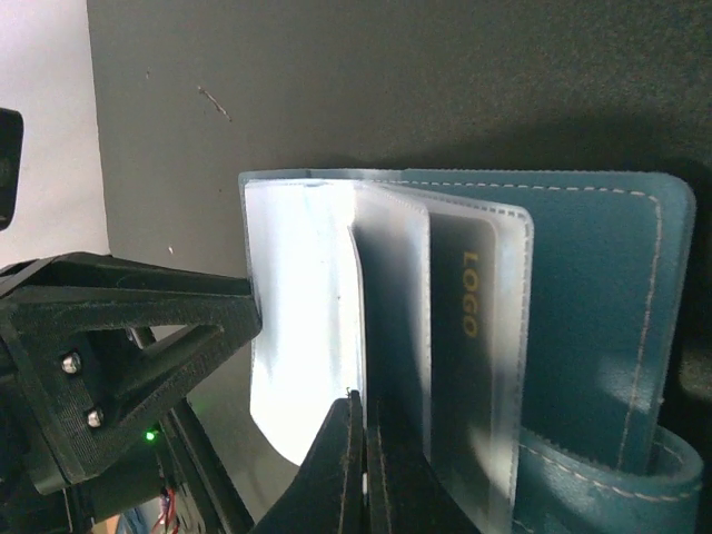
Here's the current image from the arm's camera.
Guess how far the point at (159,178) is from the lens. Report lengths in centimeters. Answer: ~29.8 centimeters.
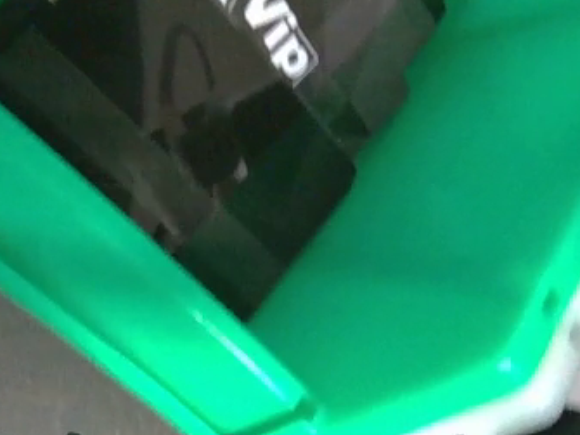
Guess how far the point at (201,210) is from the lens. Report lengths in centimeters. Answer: ~16.3 centimeters.
